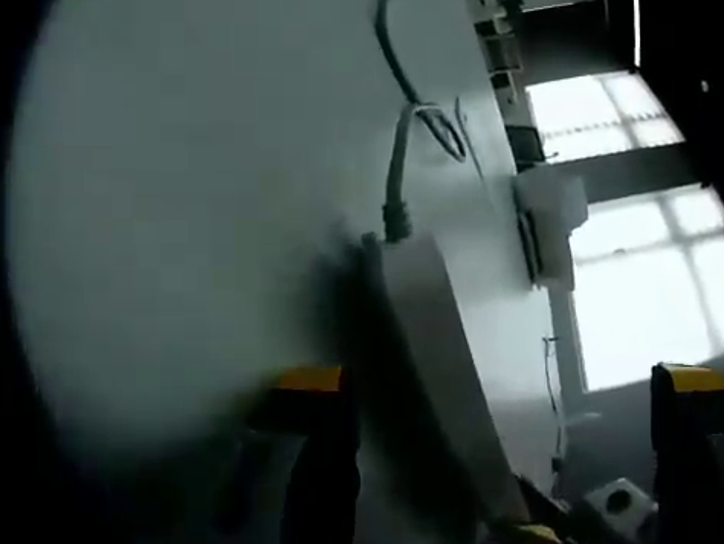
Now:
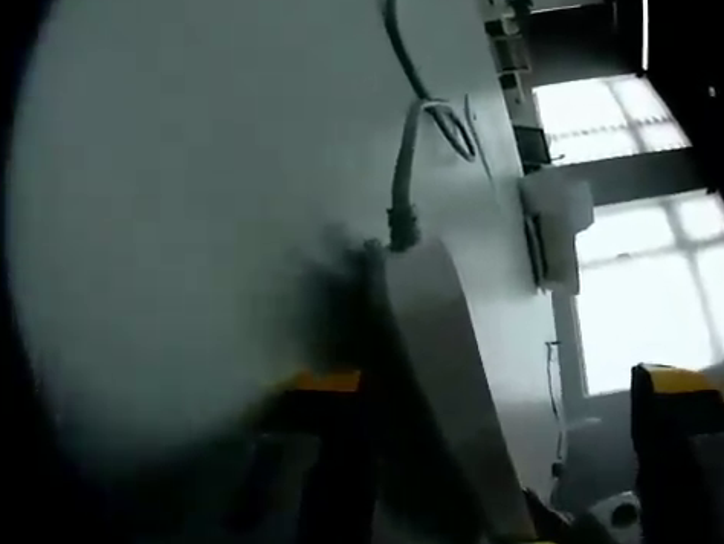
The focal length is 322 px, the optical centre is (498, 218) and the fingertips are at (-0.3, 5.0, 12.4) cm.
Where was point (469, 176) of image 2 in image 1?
[460, 176]
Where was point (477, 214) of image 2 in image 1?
[469, 214]
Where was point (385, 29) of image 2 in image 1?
[376, 37]
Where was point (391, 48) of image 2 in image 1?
[382, 54]
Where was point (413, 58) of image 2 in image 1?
[403, 65]
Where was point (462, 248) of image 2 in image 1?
[454, 248]
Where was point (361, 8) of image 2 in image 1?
[354, 13]
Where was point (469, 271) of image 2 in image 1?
[462, 271]
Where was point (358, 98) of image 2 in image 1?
[352, 104]
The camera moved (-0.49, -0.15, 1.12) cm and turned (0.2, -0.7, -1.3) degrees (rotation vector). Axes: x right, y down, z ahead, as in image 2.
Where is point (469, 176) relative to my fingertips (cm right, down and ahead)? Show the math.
Same point in image 1: (460, 176)
Lens distortion: small
With the camera's turn undone = (460, 176) rotated by (-0.2, 0.7, 1.3) degrees = (465, 176)
Parallax in x = 465 - 469 = -4 px, too small to triangulate
Estimated depth ≈ 36.9 cm
Right of the camera = (x - centre x) · depth / focal length = (469 - 498) · 36.9 / 322 = -3.3 cm
Down from the camera = (y - centre y) · depth / focal length = (176 - 218) · 36.9 / 322 = -4.8 cm
From the fingertips = (right, down, depth) - fingertips = (-3.3, -4.8, 36.9) - (-0.3, 5.0, 12.4) = (-3.0, -9.8, 24.5) cm
Between the fingers? no
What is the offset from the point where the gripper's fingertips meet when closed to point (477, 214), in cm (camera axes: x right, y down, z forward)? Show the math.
Same point in image 1: (469, 214)
Lens distortion: small
With the camera's turn undone = (469, 214) rotated by (-0.2, 0.7, 1.3) degrees = (473, 215)
Parallax in x = 473 - 477 = -4 px, too small to triangulate
Estimated depth ≈ 37.8 cm
Right of the camera = (x - centre x) · depth / focal length = (477 - 498) · 37.8 / 322 = -2.5 cm
Down from the camera = (y - centre y) · depth / focal length = (214 - 218) · 37.8 / 322 = -0.5 cm
From the fingertips = (right, down, depth) - fingertips = (-2.5, -0.5, 37.8) - (-0.3, 5.0, 12.4) = (-2.2, -5.5, 25.4) cm
Between the fingers? no
